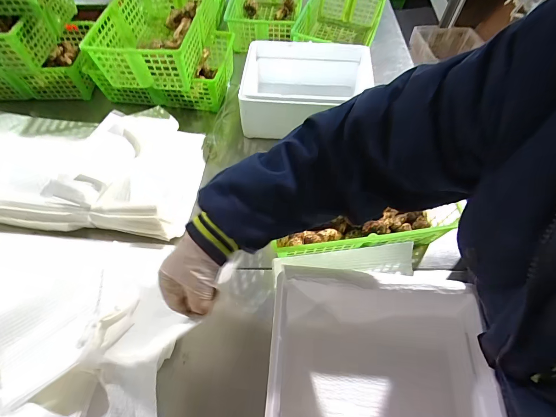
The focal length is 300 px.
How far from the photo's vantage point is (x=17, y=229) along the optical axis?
23.78 inches

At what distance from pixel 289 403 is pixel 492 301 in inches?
12.86

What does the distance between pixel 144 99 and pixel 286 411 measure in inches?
29.27

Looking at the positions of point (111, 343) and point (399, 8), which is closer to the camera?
point (111, 343)

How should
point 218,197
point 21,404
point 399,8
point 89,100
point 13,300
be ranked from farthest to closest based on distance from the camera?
point 399,8
point 89,100
point 13,300
point 21,404
point 218,197

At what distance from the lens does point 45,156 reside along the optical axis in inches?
23.54

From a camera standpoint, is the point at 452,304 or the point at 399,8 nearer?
the point at 452,304

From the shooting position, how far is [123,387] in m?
0.437

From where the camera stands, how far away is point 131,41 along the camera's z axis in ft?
2.387

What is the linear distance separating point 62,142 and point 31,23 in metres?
0.274

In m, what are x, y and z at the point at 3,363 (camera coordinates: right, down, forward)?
(-0.411, 0.232, 0.445)

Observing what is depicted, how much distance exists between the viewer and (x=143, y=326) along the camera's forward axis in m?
0.427

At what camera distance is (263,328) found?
0.527 m

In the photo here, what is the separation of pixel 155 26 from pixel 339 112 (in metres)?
0.667

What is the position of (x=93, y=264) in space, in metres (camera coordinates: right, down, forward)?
(-0.315, 0.096, 0.511)

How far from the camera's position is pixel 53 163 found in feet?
1.924

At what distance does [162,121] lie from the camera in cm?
67.9

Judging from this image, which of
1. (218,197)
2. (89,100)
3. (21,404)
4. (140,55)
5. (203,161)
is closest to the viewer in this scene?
(218,197)

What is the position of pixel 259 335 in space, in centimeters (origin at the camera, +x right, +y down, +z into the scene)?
(-3.2, 22.1, 52.1)

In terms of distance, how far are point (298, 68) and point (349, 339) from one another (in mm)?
644

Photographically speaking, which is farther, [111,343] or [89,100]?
[89,100]

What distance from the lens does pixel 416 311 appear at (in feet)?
1.529

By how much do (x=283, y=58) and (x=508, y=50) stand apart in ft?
2.091
